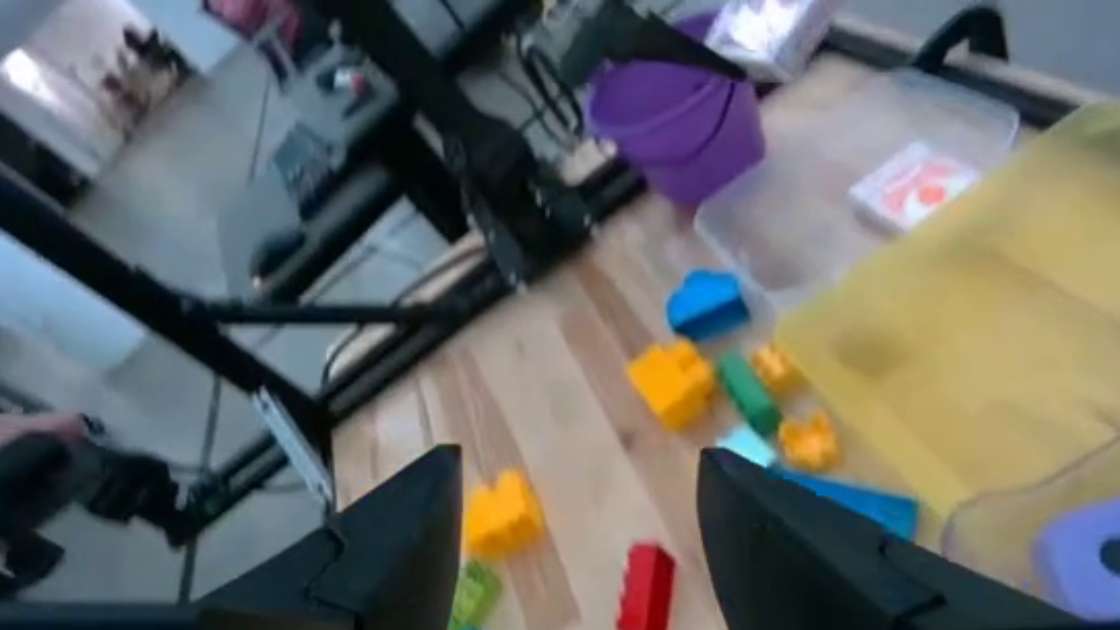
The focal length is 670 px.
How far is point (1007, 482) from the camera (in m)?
0.39
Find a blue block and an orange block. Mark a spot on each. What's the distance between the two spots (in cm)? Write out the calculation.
Blue block: at (705, 306), depth ≈ 56.3 cm
Orange block: at (672, 376), depth ≈ 54.2 cm
Gap in the image plane ≈ 6.7 cm
Depth gap = 56.3 - 54.2 = 2.1 cm
Straight-line distance = √(gap in the image plane² + depth gap²) = √(6.7² + 2.1²) = 7.0 cm
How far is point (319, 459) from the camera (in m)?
0.80
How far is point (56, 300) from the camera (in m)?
4.07
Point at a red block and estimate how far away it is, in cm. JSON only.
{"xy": [649, 575], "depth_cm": 45.3}
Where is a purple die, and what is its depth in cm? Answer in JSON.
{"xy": [1108, 548], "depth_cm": 28.0}
